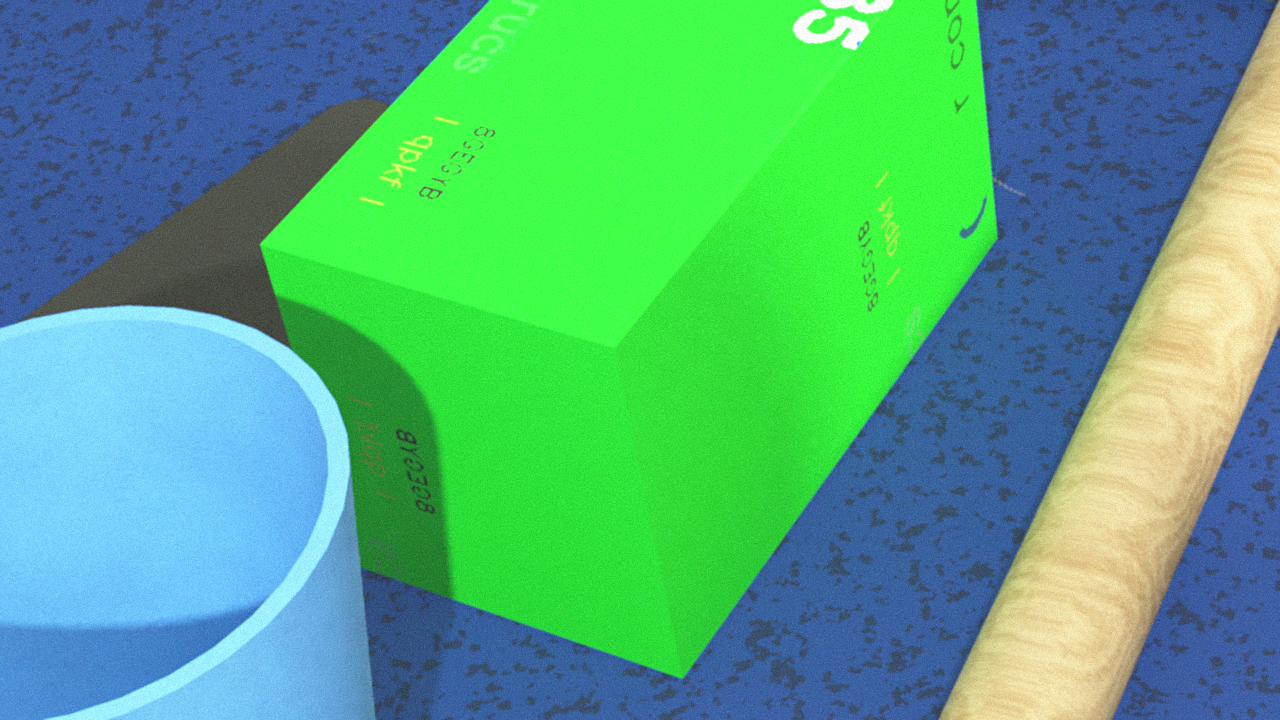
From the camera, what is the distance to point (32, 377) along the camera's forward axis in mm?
470

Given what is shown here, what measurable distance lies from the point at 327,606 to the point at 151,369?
0.201 ft

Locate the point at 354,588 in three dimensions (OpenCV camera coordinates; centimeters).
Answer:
(-4.1, 3.3, 44.1)

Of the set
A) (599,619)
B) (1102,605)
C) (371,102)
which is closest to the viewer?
(1102,605)

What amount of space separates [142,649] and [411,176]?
89 mm

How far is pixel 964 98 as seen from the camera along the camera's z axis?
562mm

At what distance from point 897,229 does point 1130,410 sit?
2.31 inches

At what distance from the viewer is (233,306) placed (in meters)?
0.600

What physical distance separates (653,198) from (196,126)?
0.193 meters

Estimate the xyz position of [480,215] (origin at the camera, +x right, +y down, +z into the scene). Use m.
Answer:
(-0.026, -0.023, 0.497)

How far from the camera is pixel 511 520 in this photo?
516 millimetres

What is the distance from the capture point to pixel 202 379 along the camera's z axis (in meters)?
0.467

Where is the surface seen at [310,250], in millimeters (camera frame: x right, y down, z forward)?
(-53, -18, 497)

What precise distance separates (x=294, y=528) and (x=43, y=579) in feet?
0.148

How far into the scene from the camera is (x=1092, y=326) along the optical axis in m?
0.571

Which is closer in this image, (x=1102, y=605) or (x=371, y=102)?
(x=1102, y=605)

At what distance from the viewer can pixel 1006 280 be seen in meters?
0.584

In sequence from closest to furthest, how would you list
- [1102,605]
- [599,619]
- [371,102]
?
1. [1102,605]
2. [599,619]
3. [371,102]

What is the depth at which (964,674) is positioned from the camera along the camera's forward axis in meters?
0.486

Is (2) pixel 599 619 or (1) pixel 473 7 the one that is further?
(1) pixel 473 7

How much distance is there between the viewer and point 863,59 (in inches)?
20.49

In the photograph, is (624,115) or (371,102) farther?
(371,102)

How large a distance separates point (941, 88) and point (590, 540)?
0.109 meters
